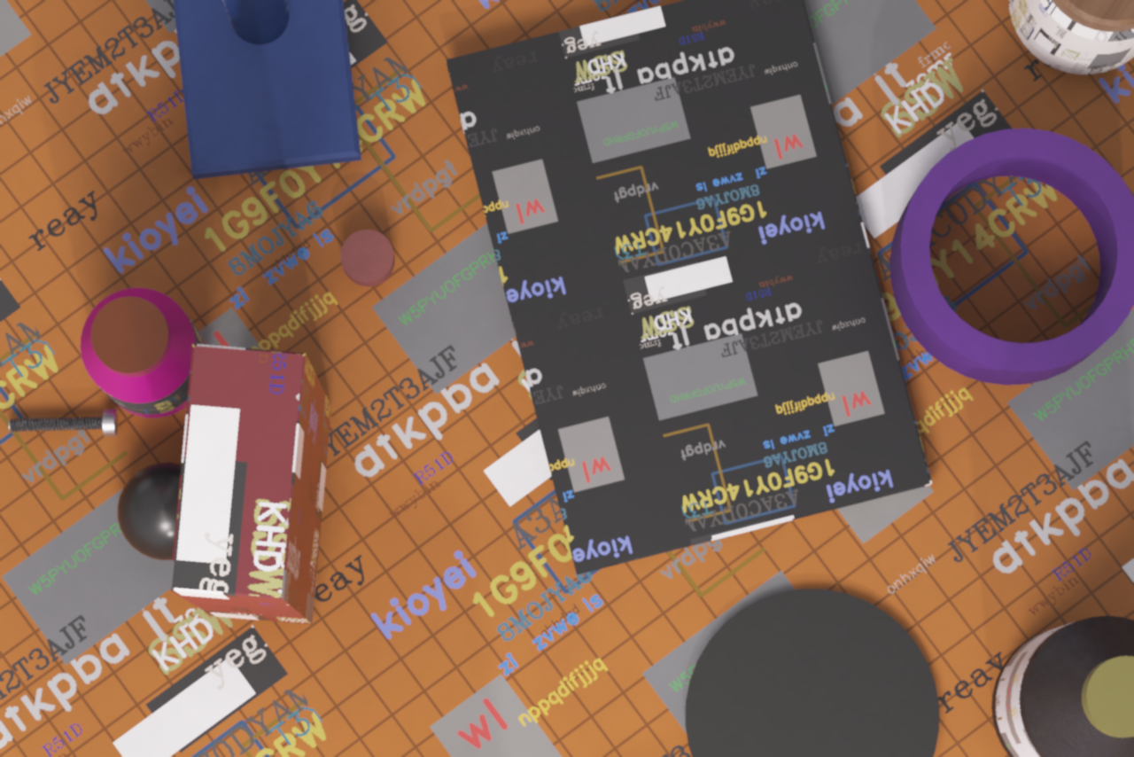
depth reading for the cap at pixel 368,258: 1.6 m
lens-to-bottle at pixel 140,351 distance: 1.5 m
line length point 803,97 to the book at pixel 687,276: 0.1 m
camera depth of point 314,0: 1.6 m
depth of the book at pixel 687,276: 1.6 m
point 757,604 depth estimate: 1.6 m
